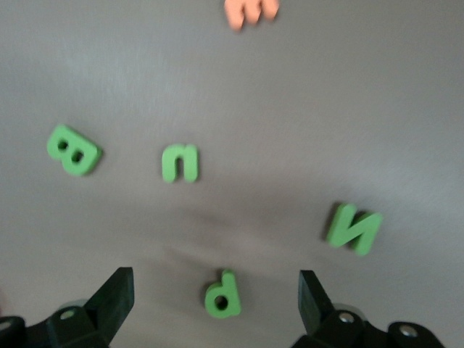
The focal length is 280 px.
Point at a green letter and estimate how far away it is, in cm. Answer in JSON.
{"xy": [345, 230], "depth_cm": 19.8}
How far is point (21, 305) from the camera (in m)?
0.204
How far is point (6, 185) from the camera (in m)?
0.194
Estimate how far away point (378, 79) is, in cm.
19.5
